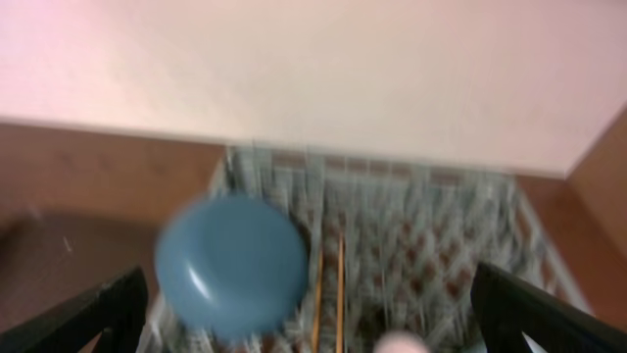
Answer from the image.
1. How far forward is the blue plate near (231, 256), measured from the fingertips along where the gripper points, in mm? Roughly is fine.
225
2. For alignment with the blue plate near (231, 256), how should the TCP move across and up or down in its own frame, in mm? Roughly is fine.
93 to the left, 169 down
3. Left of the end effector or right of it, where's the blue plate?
left
